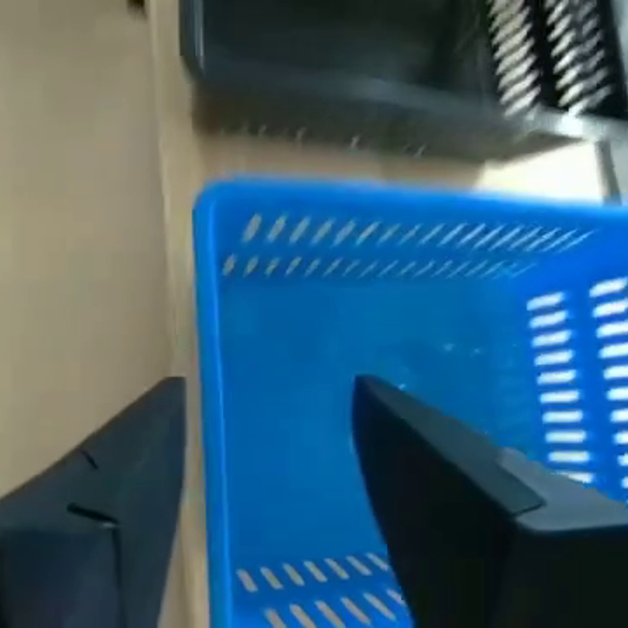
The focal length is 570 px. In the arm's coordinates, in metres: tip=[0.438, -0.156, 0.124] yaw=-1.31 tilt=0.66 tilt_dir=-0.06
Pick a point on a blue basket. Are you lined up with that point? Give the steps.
Blue basket: pixel (443, 297)
Where the gripper would land if it went straight down: (182, 441)
Gap right in the image: about 0.111 m
Gap up in the image: about 0.063 m
Image right, in the arm's axes = (cos(yaw), sin(yaw)) = (cos(-1.31), sin(-1.31)) = (0.258, -0.966)
Image up, in the arm's axes = (-sin(yaw), cos(yaw)) = (0.966, 0.258)
Move = gap right * image right + gap up * image up = 0.111 * (0.258, -0.966) + 0.063 * (0.966, 0.258) = (0.089, -0.091) m
Goal = tip + move = (0.438, -0.156) + (0.089, -0.091) = (0.527, -0.247) m
Length of the move = sqrt(0.089^2 + (-0.091)^2) = 0.127 m
Lined up (within 0.02 m)? 0.127 >= 0.02, so no
